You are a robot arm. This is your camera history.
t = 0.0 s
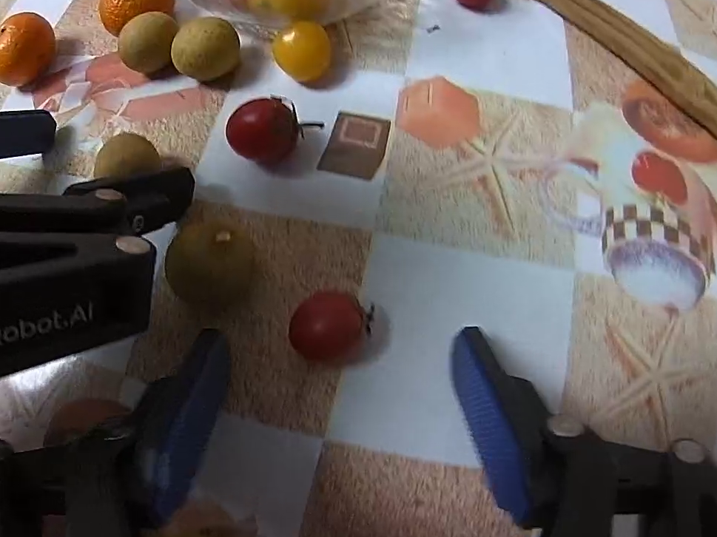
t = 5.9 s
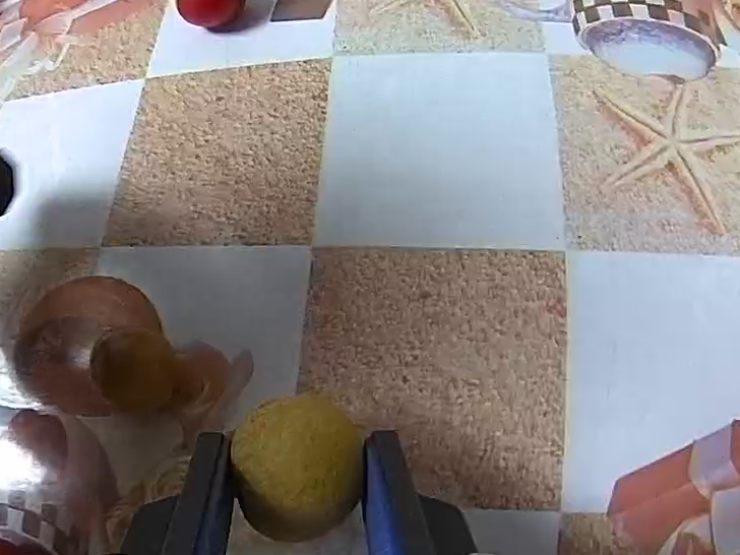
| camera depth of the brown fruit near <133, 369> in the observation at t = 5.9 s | 149 millimetres |
